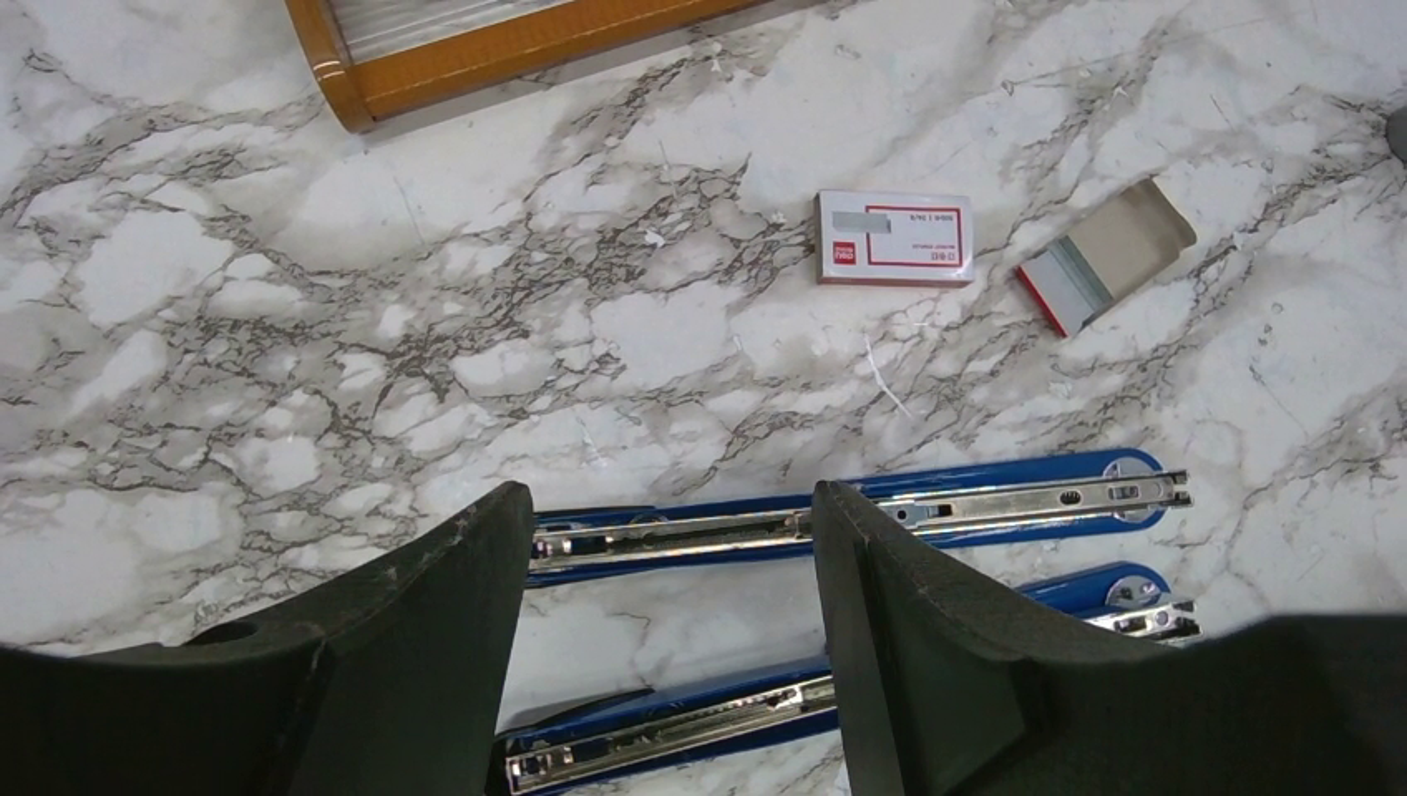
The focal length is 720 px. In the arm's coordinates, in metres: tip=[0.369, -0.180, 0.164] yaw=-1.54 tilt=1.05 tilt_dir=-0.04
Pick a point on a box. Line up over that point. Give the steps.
Box: pixel (896, 236)
Going straight down, the gripper lands at: (650, 513)
Error right in the image ~ 0.106 m
Error up in the image ~ 0.118 m
Image right, in the arm's axes = (cos(yaw), sin(yaw)) = (cos(-1.54), sin(-1.54)) = (0.031, -1.000)
Image up, in the arm's axes = (-sin(yaw), cos(yaw)) = (1.000, 0.031)
Move = error right * image right + error up * image up = 0.106 * (0.031, -1.000) + 0.118 * (1.000, 0.031) = (0.121, -0.102) m
Goal = tip + move = (0.369, -0.180) + (0.121, -0.102) = (0.490, -0.282) m
Length of the move = sqrt(0.121**2 + (-0.102)**2) = 0.158 m
Lined up before the move (within 0.02 m)? 0.158 >= 0.02, so no
